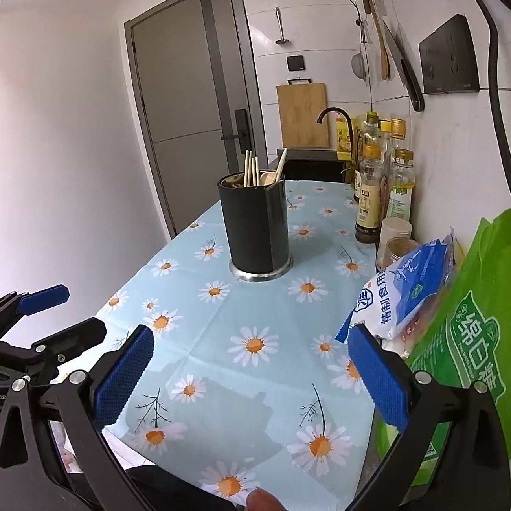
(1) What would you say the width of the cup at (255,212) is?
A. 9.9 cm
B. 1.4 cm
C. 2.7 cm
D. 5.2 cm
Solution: A
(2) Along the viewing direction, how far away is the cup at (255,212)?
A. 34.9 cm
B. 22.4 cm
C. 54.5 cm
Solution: A
